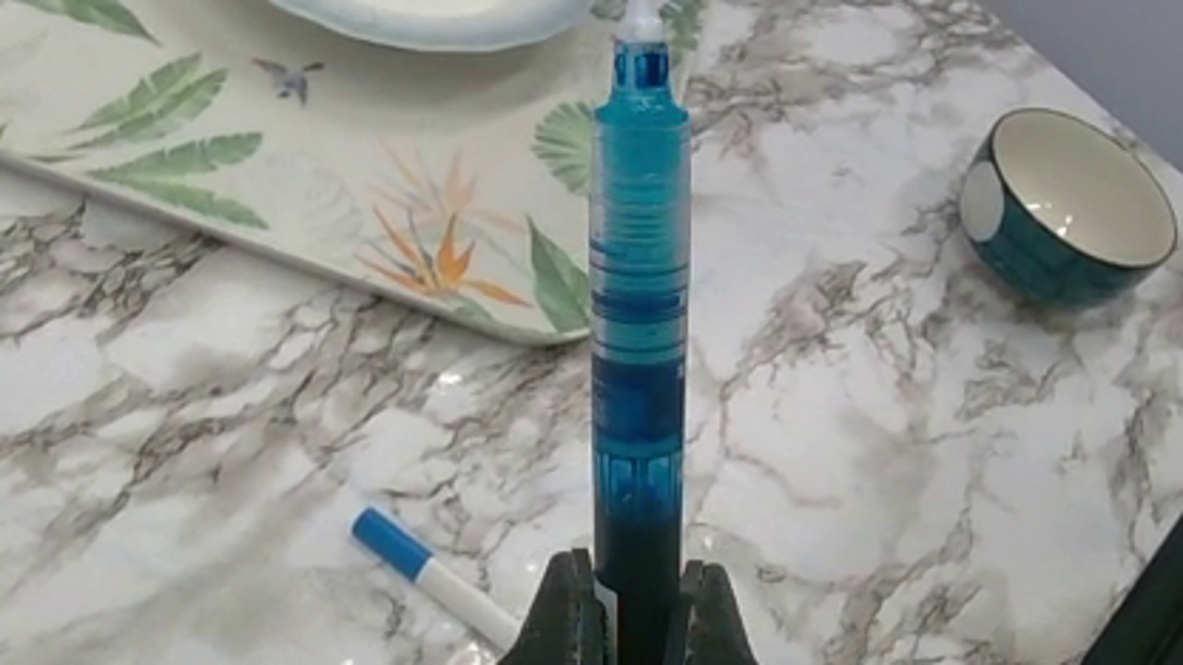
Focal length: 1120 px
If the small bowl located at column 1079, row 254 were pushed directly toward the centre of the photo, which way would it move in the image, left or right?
left
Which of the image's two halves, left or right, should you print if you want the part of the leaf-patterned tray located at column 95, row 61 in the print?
left
